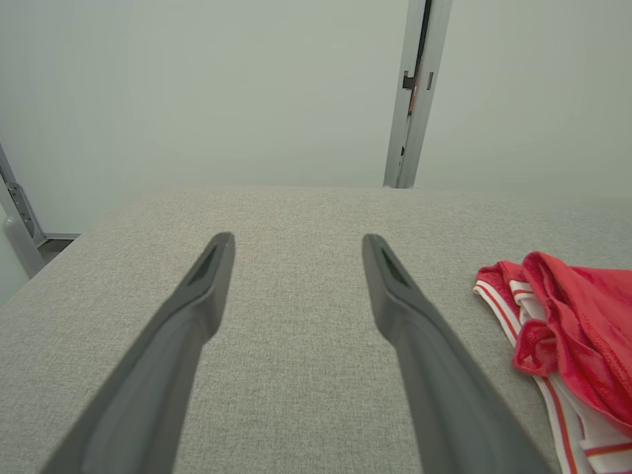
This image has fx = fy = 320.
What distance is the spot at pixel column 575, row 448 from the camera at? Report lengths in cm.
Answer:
about 18.8 centimetres
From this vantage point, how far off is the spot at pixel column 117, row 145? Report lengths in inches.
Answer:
about 29.3 inches
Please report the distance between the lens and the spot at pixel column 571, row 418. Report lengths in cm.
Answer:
about 19.9 centimetres
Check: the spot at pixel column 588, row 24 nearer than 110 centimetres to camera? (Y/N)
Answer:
Y
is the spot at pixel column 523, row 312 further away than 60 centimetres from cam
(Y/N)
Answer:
N
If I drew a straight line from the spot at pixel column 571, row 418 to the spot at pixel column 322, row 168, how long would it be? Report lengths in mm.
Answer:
about 667 millimetres
